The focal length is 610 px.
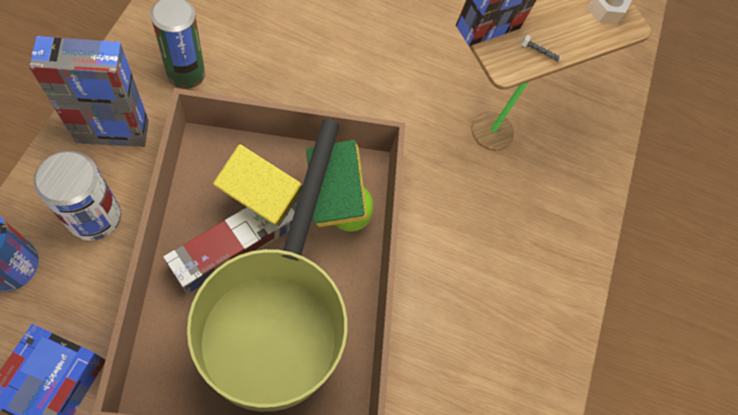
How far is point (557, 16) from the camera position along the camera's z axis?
70.2cm

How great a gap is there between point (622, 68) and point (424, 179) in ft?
1.323

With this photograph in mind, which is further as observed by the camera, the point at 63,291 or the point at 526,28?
the point at 63,291

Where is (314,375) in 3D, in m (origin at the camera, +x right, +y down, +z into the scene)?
(-0.066, 0.202, 0.734)

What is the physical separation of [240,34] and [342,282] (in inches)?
16.04

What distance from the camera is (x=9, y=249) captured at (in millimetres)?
660

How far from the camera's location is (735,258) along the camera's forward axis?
5.332 feet

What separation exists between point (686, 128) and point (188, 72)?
1.495 metres

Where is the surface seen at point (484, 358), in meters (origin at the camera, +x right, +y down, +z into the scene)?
(0.147, 0.192, 0.779)

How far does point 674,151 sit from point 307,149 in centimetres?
135.1

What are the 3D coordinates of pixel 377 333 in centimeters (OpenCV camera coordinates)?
(1.1, 15.4, 74.7)

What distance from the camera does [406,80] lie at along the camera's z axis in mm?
925

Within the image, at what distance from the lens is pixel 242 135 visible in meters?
0.847

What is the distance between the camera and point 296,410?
72.0cm

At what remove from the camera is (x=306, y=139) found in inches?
33.74

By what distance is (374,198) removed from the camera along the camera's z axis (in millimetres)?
840

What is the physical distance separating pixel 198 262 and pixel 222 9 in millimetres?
414

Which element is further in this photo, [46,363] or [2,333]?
[2,333]

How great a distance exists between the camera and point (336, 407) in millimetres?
728

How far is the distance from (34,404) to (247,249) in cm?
27.7
